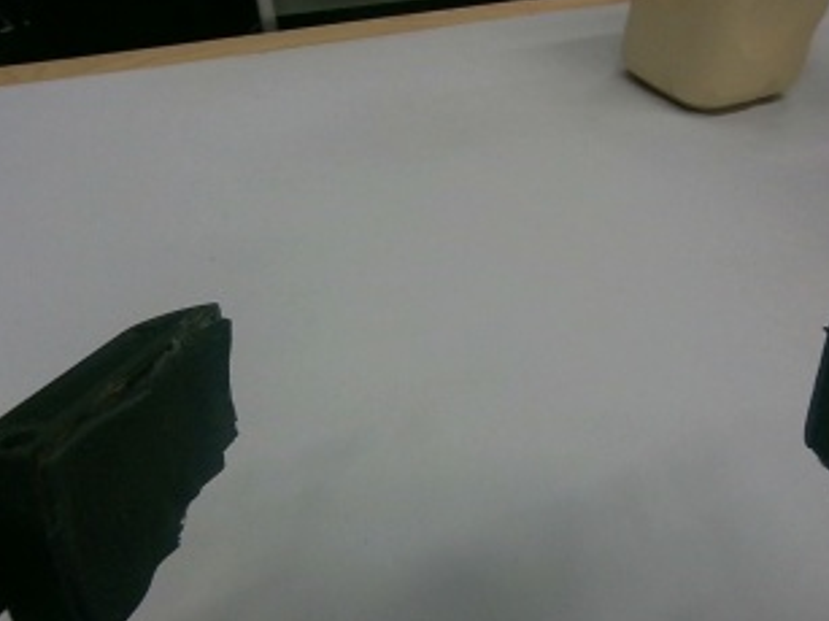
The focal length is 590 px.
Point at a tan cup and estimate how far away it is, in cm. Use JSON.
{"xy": [716, 36], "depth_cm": 29.2}
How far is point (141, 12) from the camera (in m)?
1.472
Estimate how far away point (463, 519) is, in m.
0.151
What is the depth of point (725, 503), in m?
0.155
